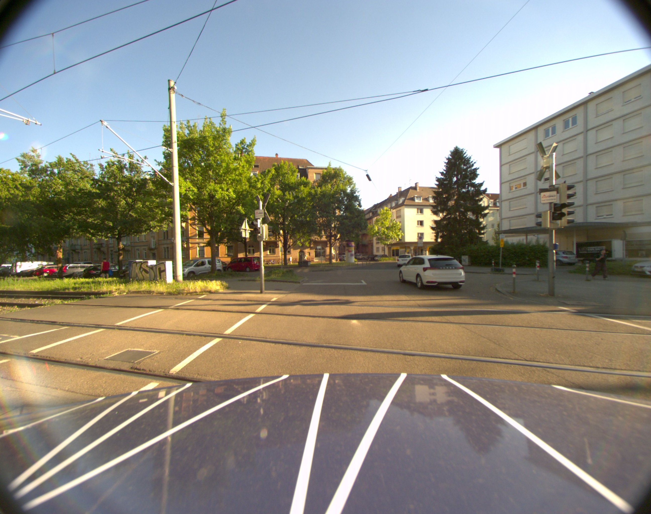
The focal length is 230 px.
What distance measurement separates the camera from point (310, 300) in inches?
329

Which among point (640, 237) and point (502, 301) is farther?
point (640, 237)

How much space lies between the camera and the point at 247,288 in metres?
12.0

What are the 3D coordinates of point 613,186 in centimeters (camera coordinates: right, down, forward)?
(3132, -801, 2500)

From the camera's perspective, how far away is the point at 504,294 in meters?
8.62

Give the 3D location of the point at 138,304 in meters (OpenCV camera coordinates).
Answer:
(-7.05, 1.67, 8.57)

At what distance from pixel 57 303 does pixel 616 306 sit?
20.7 meters

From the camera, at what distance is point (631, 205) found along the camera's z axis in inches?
936

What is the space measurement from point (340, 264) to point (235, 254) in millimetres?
23047

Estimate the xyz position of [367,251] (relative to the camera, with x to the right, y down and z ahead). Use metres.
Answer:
(13.12, -2.44, 73.34)

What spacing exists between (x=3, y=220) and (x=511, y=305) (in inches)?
1303

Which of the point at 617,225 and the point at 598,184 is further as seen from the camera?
the point at 598,184

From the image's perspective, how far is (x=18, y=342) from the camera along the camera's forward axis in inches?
192

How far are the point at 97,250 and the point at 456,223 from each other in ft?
233

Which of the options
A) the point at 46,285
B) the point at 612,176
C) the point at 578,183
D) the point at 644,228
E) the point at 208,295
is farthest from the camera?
the point at 578,183

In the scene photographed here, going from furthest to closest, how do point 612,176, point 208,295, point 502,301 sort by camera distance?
point 612,176 → point 208,295 → point 502,301

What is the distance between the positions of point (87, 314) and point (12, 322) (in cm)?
157

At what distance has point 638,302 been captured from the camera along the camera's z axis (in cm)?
698

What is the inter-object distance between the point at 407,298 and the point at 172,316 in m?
7.79

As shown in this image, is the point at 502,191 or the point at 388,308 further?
the point at 502,191

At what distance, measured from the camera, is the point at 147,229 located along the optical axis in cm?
2401

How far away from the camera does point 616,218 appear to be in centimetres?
2480

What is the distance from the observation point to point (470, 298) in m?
8.31
